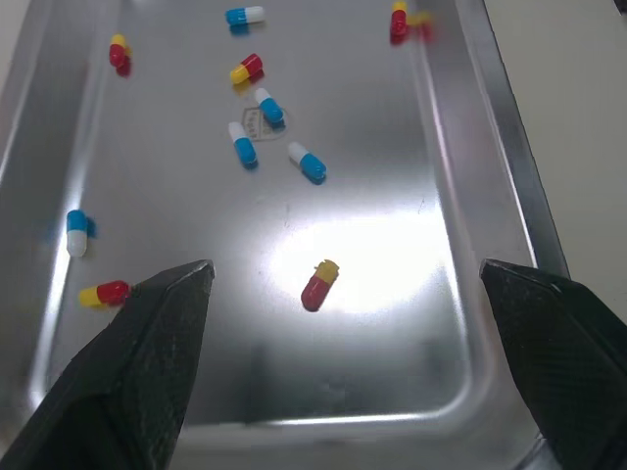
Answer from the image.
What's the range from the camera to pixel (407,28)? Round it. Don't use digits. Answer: Eight inches
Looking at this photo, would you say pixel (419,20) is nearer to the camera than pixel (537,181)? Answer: No
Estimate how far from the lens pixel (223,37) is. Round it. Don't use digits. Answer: Eight inches
